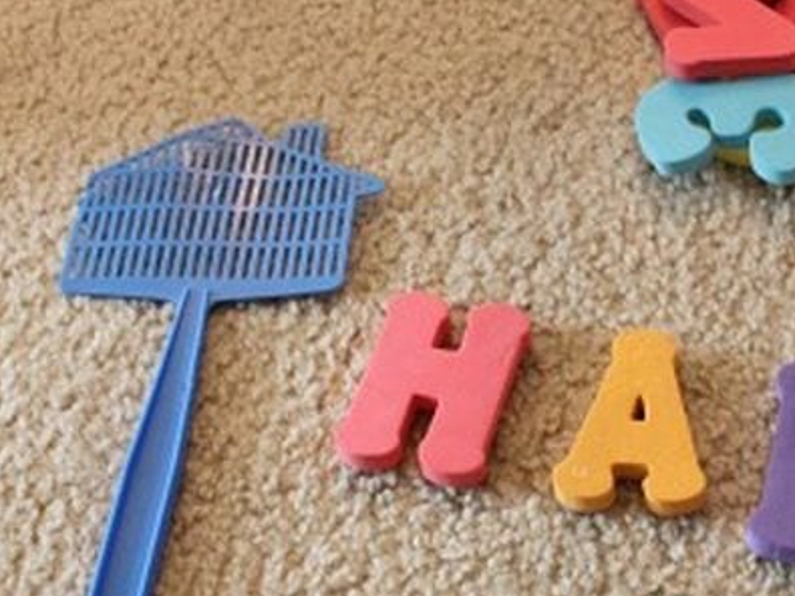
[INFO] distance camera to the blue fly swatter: 90 cm
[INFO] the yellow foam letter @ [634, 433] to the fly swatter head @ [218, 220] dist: 18 cm
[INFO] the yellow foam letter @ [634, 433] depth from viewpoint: 84 cm
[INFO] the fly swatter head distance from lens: 91 cm
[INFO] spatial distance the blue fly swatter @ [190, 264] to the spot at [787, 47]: 23 cm
